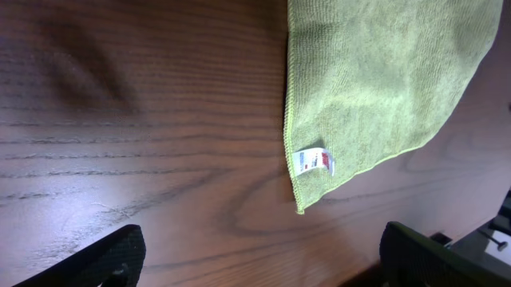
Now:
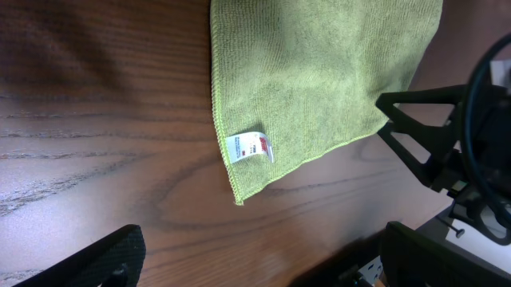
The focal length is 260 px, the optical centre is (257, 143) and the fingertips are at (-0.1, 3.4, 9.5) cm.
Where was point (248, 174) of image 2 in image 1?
[309, 186]
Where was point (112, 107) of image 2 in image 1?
[205, 129]
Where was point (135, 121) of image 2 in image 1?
[222, 141]
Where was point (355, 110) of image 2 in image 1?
[405, 124]
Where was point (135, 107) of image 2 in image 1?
[223, 129]
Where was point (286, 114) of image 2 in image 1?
[344, 130]
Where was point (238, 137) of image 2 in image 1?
[303, 152]
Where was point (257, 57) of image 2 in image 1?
[327, 82]
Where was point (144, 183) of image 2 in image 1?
[225, 194]
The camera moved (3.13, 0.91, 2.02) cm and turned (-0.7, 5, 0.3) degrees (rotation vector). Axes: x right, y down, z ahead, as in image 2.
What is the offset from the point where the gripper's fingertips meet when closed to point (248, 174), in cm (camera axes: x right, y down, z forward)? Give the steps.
Same point in image 1: (309, 186)
Lens distortion: small
Corrected for the turn = (309, 186) rotated by (0.7, -5, -0.3) degrees = (286, 182)
Disparity in x = 286 - 248 = 38 px
Pixels from centre = 286 - 257 = 29 px
Depth = (focal length × move right - pixels from centre × move ahead) / disparity = (260 × 3.13 - 29 × 2.02) / 38 = (813.8 - 58.58) / 38 = 755.22 / 38 = 19.9 cm
Right of the camera = (x - centre x) × depth / focal length = (248 - 257) × 19.9 / 260 = -0.7 cm
Down from the camera = (y - centre y) × depth / focal length = (174 - 143) × 19.9 / 260 = 2.4 cm
From the fingertips = (right, down, depth) - fingertips = (-0.7, 2.4, 19.9) - (-0.1, 3.4, 9.5) = (-0.6, -1.0, 10.4) cm
If I closed now, would that point be between the fingertips? no
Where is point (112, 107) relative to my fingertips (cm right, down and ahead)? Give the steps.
Same point in image 1: (205, 129)
Lens distortion: small
Corrected for the turn = (205, 129) rotated by (0.7, -5, -0.3) degrees = (181, 126)
Disparity in x = 181 - 112 = 69 px
Pixels from centre = 181 - 257 = -76 px
Depth = (focal length × move right - pixels from centre × move ahead) / disparity = (260 × 3.13 - (-76) × 2.02) / 69 = (813.8 - (-153.52)) / 69 = 967.32 / 69 = 14.0 cm
Right of the camera = (x - centre x) × depth / focal length = (112 - 257) × 14.0 / 260 = -7.8 cm
Down from the camera = (y - centre y) × depth / focal length = (107 - 143) × 14.0 / 260 = -1.9 cm
From the fingertips = (right, down, depth) - fingertips = (-7.8, -1.9, 14.0) - (-0.1, 3.4, 9.5) = (-7.7, -5.3, 4.5) cm
If I closed now, would that point be between the fingertips? no
